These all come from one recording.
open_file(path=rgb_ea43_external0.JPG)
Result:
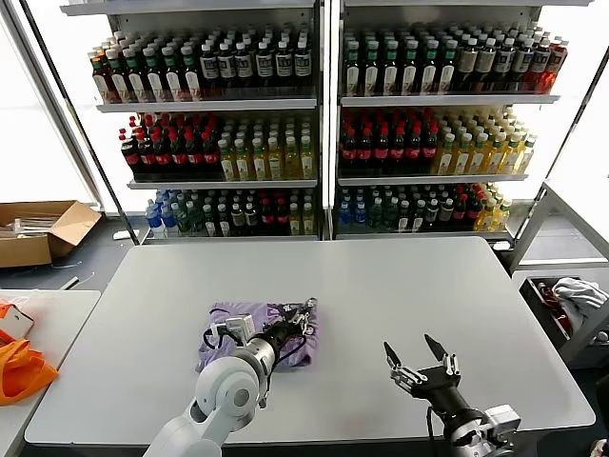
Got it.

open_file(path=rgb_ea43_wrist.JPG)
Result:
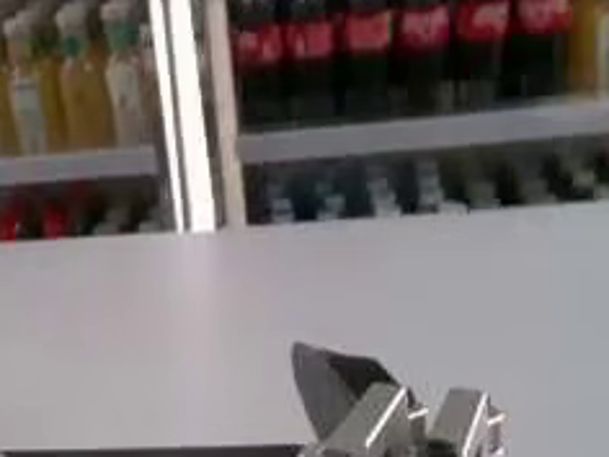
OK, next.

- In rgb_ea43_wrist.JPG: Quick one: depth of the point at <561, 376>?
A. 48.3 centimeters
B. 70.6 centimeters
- A. 48.3 centimeters
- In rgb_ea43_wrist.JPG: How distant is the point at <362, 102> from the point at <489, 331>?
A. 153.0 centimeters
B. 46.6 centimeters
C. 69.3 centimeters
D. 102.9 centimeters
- C. 69.3 centimeters
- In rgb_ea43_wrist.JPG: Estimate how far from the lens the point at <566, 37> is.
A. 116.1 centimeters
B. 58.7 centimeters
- A. 116.1 centimeters
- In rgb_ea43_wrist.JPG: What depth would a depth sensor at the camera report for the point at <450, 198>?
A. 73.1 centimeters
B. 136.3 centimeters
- B. 136.3 centimeters
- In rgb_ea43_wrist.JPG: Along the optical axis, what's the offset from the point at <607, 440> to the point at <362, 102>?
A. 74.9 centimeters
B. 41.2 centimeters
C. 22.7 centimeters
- A. 74.9 centimeters
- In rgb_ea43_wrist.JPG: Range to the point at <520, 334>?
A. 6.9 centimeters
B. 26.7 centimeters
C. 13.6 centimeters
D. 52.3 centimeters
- D. 52.3 centimeters
